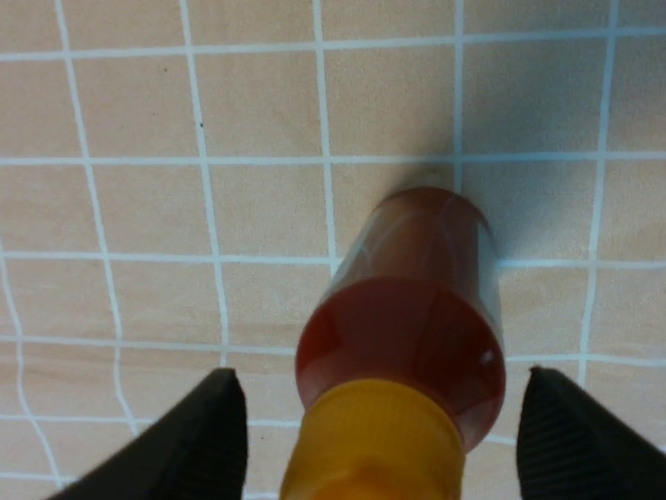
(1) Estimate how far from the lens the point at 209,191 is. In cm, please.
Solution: 24.5 centimeters
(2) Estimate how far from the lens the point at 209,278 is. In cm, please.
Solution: 25.7 centimeters
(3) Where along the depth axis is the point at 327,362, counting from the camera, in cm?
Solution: 13.0 centimeters
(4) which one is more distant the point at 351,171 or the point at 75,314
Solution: the point at 75,314
